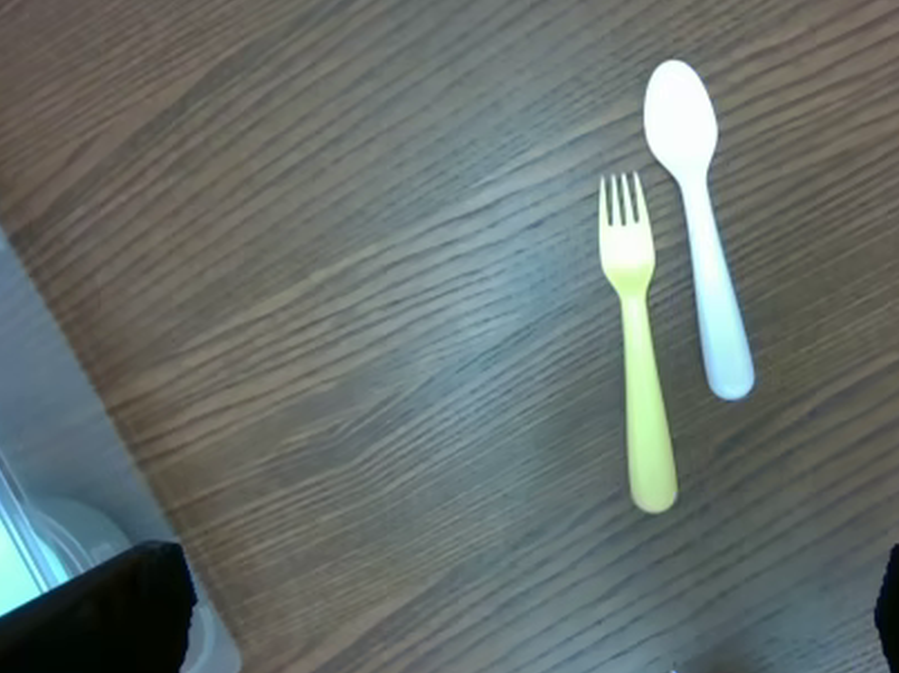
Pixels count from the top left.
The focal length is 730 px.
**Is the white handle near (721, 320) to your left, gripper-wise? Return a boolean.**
false

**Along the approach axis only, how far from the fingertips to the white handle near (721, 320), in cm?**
23.9 cm

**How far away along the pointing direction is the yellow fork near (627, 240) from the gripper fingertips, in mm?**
259 mm

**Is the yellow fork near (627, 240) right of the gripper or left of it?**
right

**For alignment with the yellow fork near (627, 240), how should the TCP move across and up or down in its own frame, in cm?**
4.8 cm to the right; 3.9 cm down

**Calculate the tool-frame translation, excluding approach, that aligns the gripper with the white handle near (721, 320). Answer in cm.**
9.1 cm to the right; 7.1 cm down

